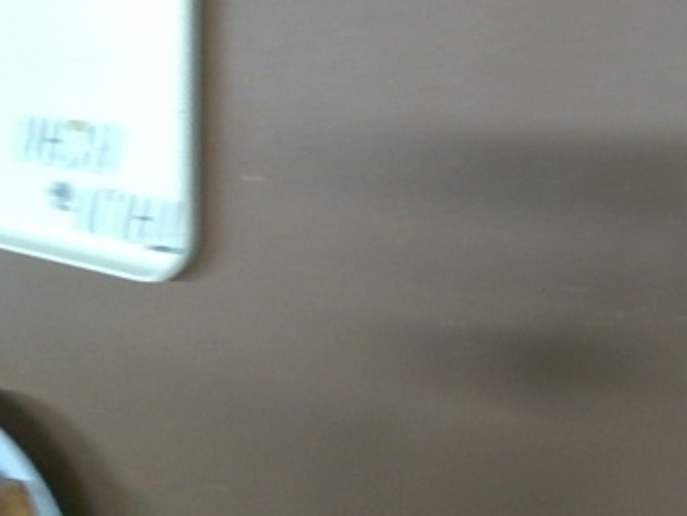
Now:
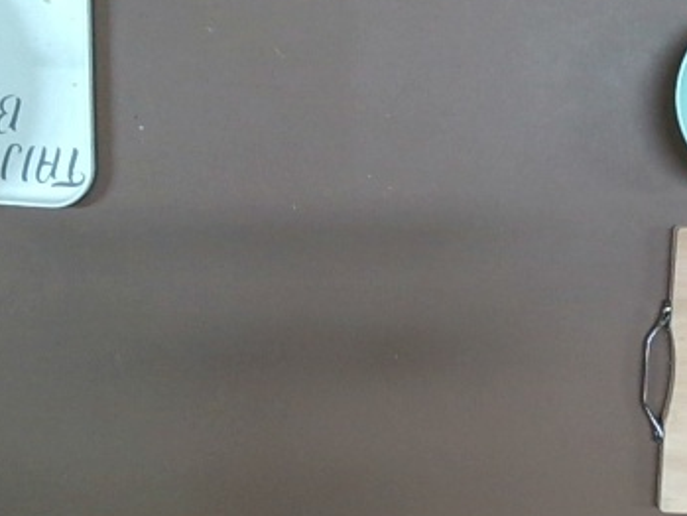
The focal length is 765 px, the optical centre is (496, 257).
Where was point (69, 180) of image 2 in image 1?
[172, 243]
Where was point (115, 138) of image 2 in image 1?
[224, 191]
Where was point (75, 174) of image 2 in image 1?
[178, 236]
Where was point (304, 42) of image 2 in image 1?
[489, 51]
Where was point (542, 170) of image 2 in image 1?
out of view
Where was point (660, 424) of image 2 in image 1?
out of view
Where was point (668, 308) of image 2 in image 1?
out of view
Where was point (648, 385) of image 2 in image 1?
out of view
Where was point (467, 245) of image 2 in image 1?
out of view
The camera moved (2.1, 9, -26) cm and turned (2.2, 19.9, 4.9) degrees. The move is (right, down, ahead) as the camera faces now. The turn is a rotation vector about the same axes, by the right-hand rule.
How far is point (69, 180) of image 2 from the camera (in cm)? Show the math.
In image 1: (172, 243)
Lens distortion: small
Corrected for the turn = (172, 243) rotated by (-2.2, -19.9, -4.9) degrees = (-212, 321)
Shift in x = -212 - 69 = -281 px
Pixels from centre = -212 - 496 = -708 px
Depth = (focal length * move right - pixels from centre * move ahead) / shift = (765 * 2.1 - (-708) * (-26)) / (-281) = (1606.5 - 18408) / (-281) = -16801.5 / (-281) = 59.8 cm
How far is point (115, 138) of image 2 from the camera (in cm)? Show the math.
In image 1: (224, 191)
Lens distortion: small
Corrected for the turn = (224, 191) rotated by (-2.2, -19.9, -4.9) degrees = (-137, 251)
Shift in x = -137 - 115 = -252 px
Pixels from centre = -137 - 496 = -633 px
Depth = (focal length * move right - pixels from centre * move ahead) / shift = (765 * 2.1 - (-633) * (-26)) / (-252) = (1606.5 - 16458) / (-252) = -14851.5 / (-252) = 58.9 cm
